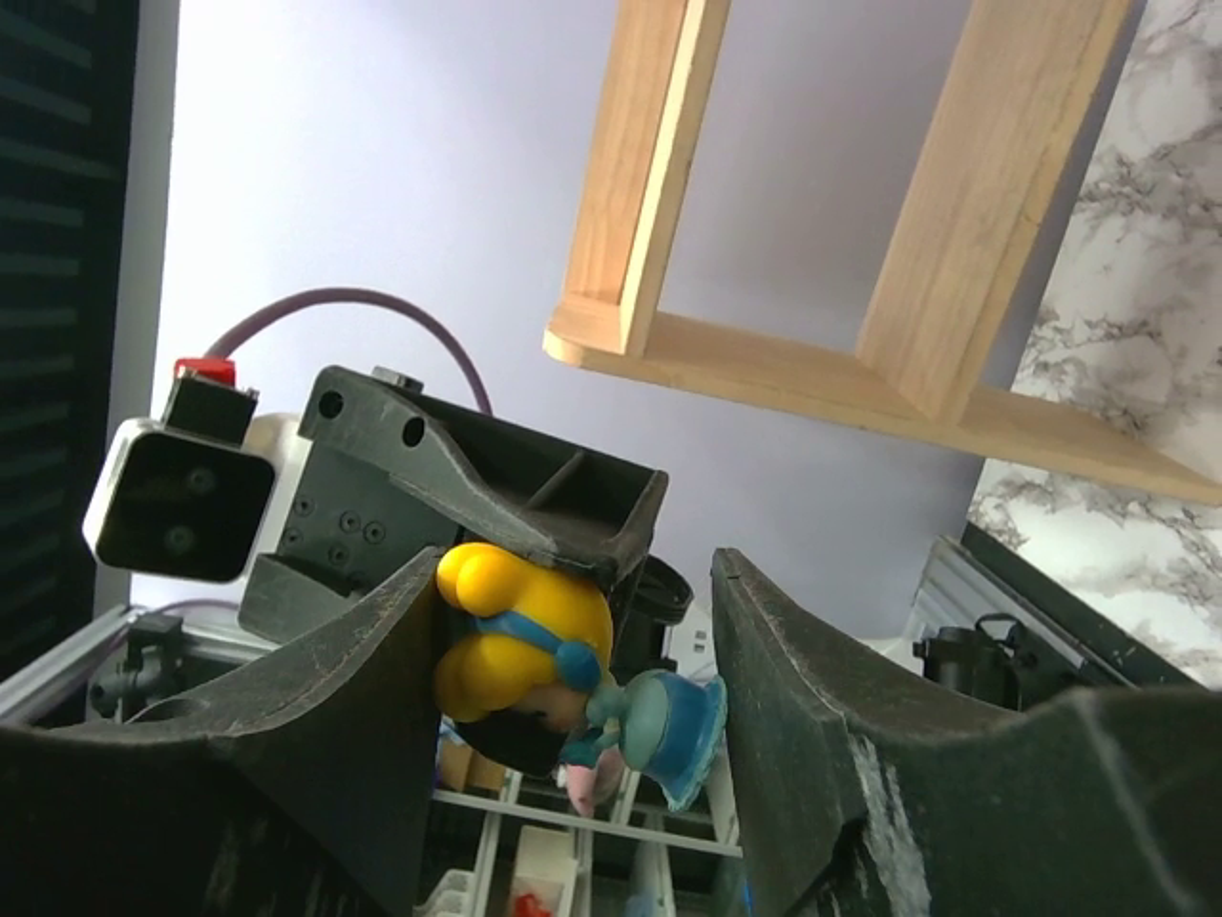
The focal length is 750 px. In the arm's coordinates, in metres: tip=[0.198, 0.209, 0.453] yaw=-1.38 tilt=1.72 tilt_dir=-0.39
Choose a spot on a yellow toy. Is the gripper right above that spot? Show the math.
Yellow toy: at (531, 658)
Spot straight below the gripper: (585, 561)
Offset right in the picture ≈ -0.005 m
Offset up in the picture ≈ -0.032 m
Picture right, in the arm's axes = (cos(yaw), sin(yaw)) = (cos(-1.38), sin(-1.38)) = (0.190, -0.982)
Picture up, in the arm's axes = (-sin(yaw), cos(yaw)) = (0.982, 0.190)
Move = offset right × picture right + offset up × picture up = -0.005 × (0.190, -0.982) + (-0.032) × (0.982, 0.190) = (-0.032, -0.001) m
New position = tip + move = (0.198, 0.209) + (-0.032, -0.001) = (0.166, 0.208) m
Distance to move = √((-0.032)² + (-0.001)²) = 0.032 m
Lined up (within 0.02 m)? 0.032 ≥ 0.02, so no
